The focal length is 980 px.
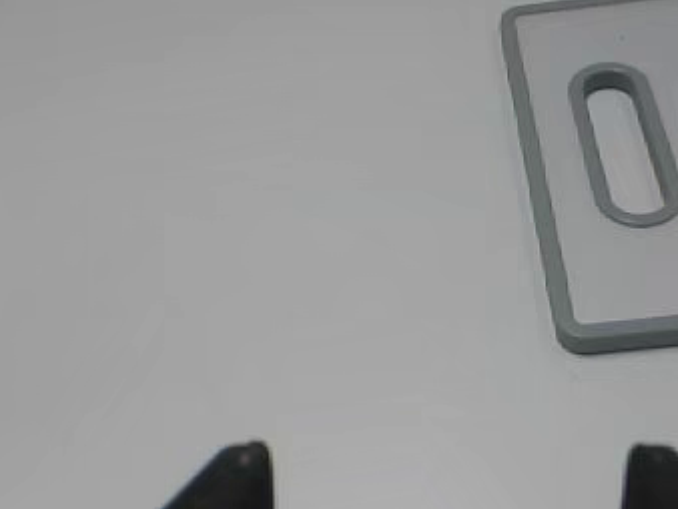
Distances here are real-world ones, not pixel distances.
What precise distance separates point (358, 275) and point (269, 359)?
5.5cm

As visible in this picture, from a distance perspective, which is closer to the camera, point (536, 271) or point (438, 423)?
point (438, 423)

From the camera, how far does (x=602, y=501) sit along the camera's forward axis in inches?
13.86

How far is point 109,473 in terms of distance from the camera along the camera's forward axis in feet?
1.30

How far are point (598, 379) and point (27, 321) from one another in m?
0.25

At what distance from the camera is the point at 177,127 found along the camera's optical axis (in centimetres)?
52.2

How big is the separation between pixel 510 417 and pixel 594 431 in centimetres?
3.3

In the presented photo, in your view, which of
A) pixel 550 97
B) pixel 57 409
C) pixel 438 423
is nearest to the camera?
pixel 438 423

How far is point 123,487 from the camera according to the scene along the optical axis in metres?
0.39

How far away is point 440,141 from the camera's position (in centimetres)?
48.4

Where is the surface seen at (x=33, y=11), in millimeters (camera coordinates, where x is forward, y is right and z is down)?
(609, -181, -145)

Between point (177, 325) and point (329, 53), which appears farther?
point (329, 53)

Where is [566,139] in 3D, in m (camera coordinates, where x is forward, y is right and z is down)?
(0.462, 0.109, -0.055)

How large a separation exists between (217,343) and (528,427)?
0.453 ft

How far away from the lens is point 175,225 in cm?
47.6

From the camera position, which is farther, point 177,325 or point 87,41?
point 87,41

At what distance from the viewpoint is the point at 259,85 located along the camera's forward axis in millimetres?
534

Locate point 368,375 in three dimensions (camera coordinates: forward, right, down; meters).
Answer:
(0.404, 0.012, 0.050)

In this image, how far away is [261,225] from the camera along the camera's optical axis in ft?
1.53

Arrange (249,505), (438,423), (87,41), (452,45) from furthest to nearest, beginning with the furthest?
1. (87,41)
2. (452,45)
3. (438,423)
4. (249,505)

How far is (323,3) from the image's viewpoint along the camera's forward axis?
57.3 centimetres

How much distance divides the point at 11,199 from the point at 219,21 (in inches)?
6.24

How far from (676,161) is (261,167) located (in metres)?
0.20
